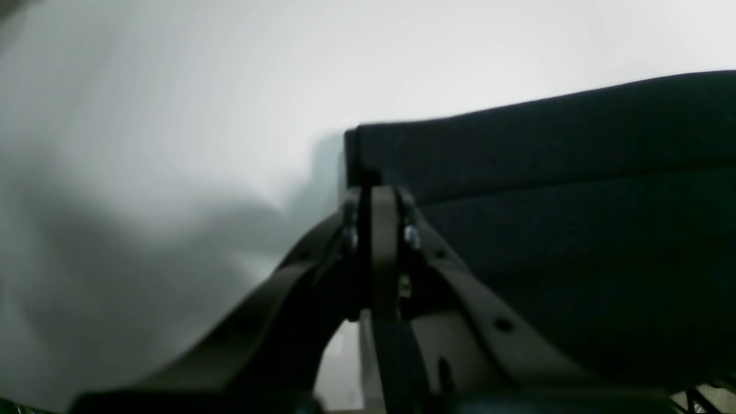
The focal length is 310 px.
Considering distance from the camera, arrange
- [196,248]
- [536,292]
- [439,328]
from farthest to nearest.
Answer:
1. [196,248]
2. [536,292]
3. [439,328]

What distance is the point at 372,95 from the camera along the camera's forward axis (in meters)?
0.22

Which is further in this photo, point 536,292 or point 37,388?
point 37,388

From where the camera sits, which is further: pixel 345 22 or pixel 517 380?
pixel 345 22

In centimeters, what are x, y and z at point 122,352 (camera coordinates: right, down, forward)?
(-21.2, 12.0, 25.9)

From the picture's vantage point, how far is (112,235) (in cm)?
26.2

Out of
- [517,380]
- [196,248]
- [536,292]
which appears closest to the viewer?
[517,380]

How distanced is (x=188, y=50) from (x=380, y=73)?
0.16m

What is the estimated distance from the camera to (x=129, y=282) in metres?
0.26

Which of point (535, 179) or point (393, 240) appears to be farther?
point (535, 179)

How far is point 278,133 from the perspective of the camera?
0.759ft

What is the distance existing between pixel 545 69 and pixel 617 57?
0.04 meters

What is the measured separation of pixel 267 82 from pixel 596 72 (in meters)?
0.22

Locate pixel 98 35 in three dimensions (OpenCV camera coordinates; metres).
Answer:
(-0.239, -0.151, 0.266)

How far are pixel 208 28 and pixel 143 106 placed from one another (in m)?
0.08

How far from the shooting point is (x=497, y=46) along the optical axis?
0.20m

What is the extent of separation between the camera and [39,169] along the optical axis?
0.28 metres

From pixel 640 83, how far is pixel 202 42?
11.99 inches

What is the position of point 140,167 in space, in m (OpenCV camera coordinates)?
(-0.193, -0.035, 0.256)

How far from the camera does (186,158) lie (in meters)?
0.25

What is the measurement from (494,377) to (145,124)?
306 mm

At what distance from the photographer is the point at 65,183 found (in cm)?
27.1

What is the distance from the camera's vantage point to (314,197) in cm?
22.5
